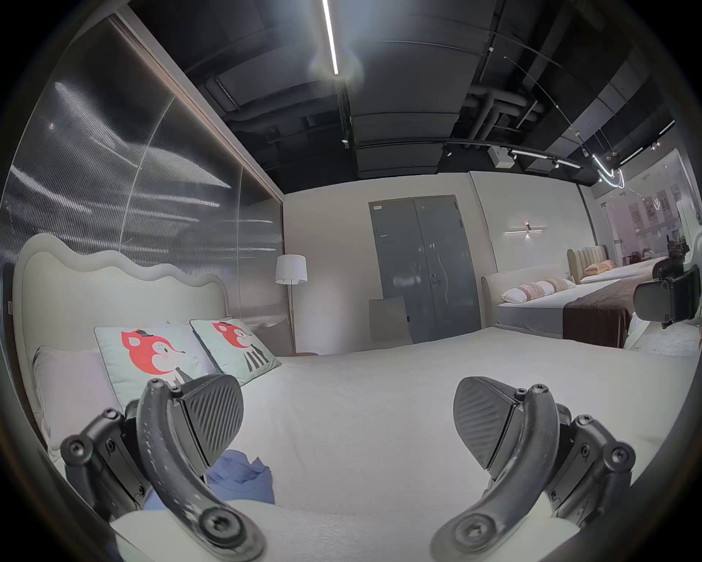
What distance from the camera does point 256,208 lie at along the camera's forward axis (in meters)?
2.34

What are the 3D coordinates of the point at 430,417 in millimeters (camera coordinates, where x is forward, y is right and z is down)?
(426, 199, 344)

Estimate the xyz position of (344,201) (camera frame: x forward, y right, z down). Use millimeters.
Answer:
(3088, -103, -1233)

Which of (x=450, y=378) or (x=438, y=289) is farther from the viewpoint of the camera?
(x=438, y=289)

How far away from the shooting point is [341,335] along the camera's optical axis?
9.258 feet

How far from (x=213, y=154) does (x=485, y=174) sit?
4.07 m

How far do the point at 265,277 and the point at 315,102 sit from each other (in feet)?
8.15

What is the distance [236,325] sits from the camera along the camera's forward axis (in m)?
1.05

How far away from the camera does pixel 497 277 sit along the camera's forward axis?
2.59 meters

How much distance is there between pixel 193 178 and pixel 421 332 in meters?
3.15

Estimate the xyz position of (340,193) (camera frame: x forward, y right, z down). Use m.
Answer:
(3.111, -0.168, -1.389)

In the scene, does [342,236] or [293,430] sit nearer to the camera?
[293,430]

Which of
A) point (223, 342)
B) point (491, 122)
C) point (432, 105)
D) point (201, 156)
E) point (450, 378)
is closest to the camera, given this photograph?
point (450, 378)

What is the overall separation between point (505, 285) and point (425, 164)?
2208 mm

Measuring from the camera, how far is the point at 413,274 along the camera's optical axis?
288.5 centimetres

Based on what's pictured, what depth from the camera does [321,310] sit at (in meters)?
2.89

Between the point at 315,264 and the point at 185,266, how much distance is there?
1.97m

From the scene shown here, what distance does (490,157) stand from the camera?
2989 mm

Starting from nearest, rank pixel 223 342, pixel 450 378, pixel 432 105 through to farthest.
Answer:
pixel 450 378 < pixel 223 342 < pixel 432 105

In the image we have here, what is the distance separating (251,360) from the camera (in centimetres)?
91.7

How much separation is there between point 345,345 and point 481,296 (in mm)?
2164

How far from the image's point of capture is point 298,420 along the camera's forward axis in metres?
0.49

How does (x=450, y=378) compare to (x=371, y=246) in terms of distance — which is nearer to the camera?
(x=450, y=378)
